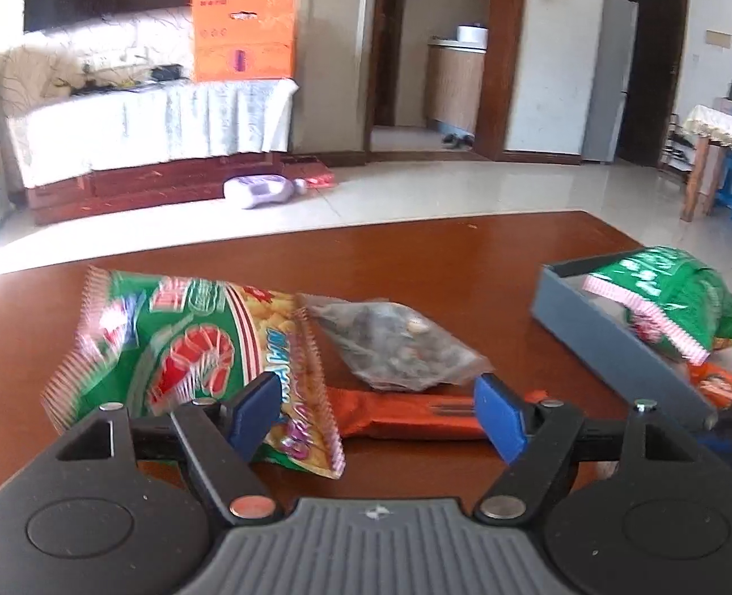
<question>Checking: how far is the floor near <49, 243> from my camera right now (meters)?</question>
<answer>1.31 meters</answer>
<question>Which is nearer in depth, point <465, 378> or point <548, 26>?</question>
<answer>point <465, 378></answer>
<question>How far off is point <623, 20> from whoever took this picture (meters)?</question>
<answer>2.42 meters</answer>
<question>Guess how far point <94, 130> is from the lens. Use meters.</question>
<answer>1.35 meters</answer>
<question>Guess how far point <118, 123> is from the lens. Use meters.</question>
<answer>1.38 meters</answer>
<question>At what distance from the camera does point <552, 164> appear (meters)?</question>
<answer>2.83 meters</answer>
